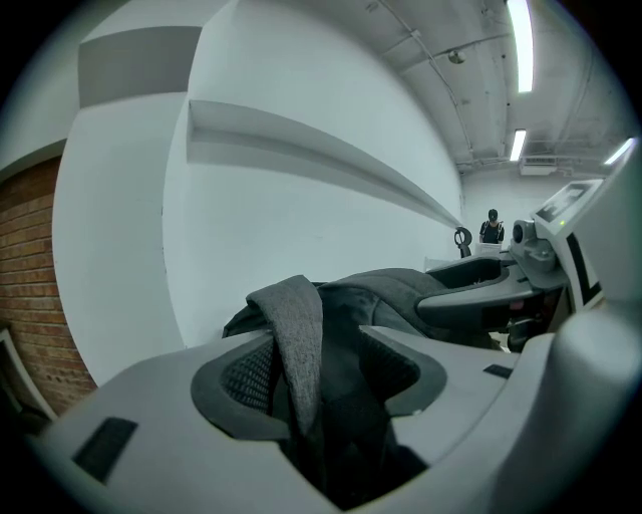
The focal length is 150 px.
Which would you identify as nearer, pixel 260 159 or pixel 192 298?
pixel 192 298

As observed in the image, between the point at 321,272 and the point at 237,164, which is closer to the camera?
the point at 237,164

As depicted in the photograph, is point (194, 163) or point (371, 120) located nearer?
point (194, 163)

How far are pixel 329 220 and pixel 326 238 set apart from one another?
95mm

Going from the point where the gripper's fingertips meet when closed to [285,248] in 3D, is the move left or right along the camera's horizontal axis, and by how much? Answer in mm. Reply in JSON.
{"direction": "left", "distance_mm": 161}

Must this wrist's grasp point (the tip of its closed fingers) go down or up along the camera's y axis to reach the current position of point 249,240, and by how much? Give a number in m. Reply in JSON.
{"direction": "up", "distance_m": 0.116}

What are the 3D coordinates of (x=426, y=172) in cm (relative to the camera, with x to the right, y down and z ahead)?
(100.9, -80.3, 116.4)

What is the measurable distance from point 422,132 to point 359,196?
1.296 metres

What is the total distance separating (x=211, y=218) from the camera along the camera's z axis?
18.46 inches

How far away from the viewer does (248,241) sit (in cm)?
55.8

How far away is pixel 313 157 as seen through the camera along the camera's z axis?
672 millimetres

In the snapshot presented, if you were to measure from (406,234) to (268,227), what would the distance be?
1184 millimetres

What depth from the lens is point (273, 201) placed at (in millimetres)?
595

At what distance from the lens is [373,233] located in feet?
3.193

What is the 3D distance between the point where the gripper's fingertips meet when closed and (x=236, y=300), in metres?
0.573

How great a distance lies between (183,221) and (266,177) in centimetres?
35.8

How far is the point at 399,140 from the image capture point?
86.1 cm

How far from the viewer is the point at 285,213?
63.1 centimetres

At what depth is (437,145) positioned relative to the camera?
145.8cm

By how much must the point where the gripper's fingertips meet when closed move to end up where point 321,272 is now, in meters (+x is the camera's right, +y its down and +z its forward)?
(-0.003, 0.028, 0.661)

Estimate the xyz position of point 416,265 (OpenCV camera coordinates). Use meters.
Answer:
(1.016, 0.095, 1.451)

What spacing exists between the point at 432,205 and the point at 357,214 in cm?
131.0

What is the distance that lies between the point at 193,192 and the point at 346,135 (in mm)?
679

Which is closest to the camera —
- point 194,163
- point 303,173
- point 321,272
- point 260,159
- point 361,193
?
point 194,163

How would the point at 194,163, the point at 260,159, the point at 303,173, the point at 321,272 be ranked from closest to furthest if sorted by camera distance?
the point at 194,163 → the point at 260,159 → the point at 303,173 → the point at 321,272

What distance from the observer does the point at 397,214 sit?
113.2cm

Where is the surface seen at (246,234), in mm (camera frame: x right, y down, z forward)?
(-287, -86, 550)
